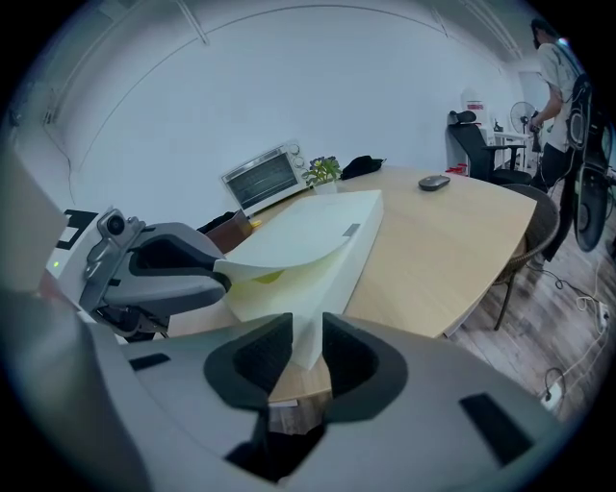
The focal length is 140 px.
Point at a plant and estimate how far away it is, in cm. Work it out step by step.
Location: (321, 170)
Edges: (303, 176), (339, 166)
Apparent span = √((339 − 303)² + (176 − 166)²) = 37 px
Real span ≈ 11.7 cm
Distance from the camera = focal length × real span / apparent span = 140 × 11.7 / 37 = 44.3 cm
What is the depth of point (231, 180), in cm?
61.2
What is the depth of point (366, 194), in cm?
26.3
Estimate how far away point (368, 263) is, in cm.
20.7
